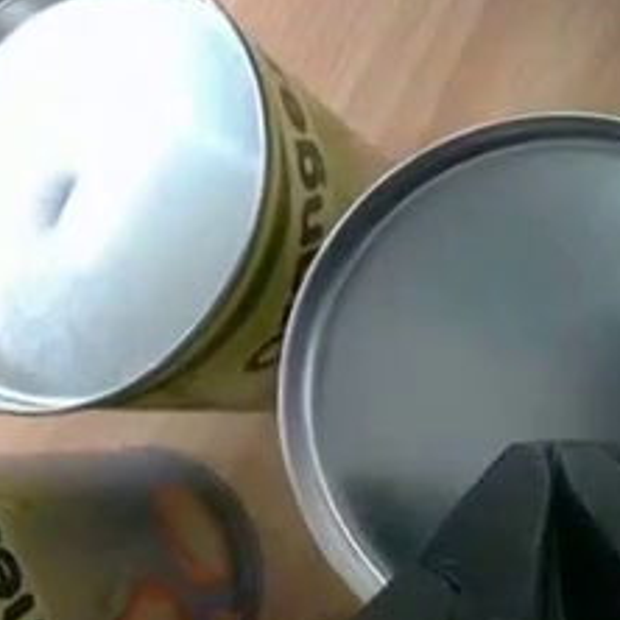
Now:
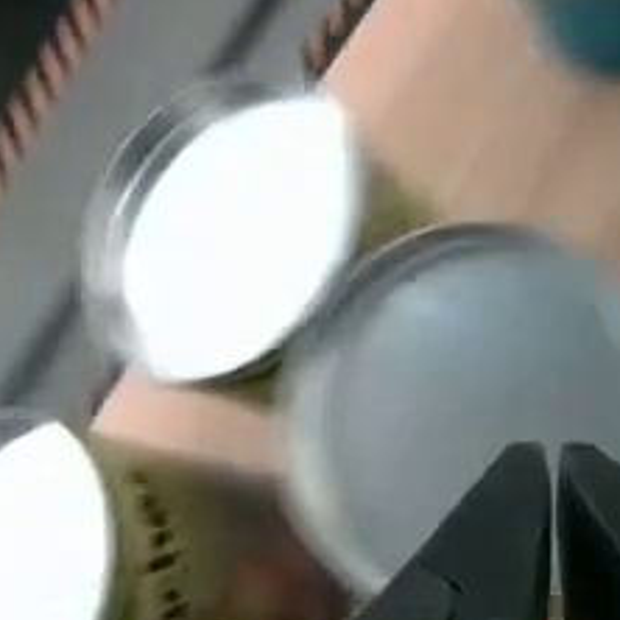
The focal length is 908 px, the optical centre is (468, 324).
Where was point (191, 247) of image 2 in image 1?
[16, 206]
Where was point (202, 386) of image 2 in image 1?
[56, 413]
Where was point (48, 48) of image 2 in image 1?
out of view
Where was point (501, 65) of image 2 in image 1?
out of view
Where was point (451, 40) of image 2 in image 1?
out of view
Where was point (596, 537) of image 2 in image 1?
on the gripper
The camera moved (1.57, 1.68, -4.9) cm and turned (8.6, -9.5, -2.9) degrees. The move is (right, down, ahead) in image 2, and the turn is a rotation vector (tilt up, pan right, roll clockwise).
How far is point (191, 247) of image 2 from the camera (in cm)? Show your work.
Match in image 1: (16, 206)
Lens distortion: small
Corrected for the turn = (16, 206) rotated by (-8.6, 9.5, 2.9) degrees = (197, 329)
Shift in y = 329 − 247 = 82 px
Pixels from centre = 329 − 324 = 5 px
Depth = (focal length × move down − pixels from centre × move ahead) ÷ shift = (908 × 1.68 − 5 × (-4.9)) ÷ 82 = (1525.44 − (-24.5)) ÷ 82 = 1549.94 ÷ 82 = 18.9 cm
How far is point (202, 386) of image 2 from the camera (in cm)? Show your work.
Match in image 1: (56, 413)
Lens distortion: small
Corrected for the turn = (56, 413) rotated by (-8.6, 9.5, 2.9) degrees = (212, 528)
Shift in y = 528 − 386 = 142 px
Pixels from centre = 528 − 324 = 204 px
Depth = (focal length × move down − pixels from centre × move ahead) ÷ shift = (908 × 1.68 − 204 × (-4.9)) ÷ 142 = (1525.44 − (-999.6)) ÷ 142 = 2525.04 ÷ 142 = 17.8 cm
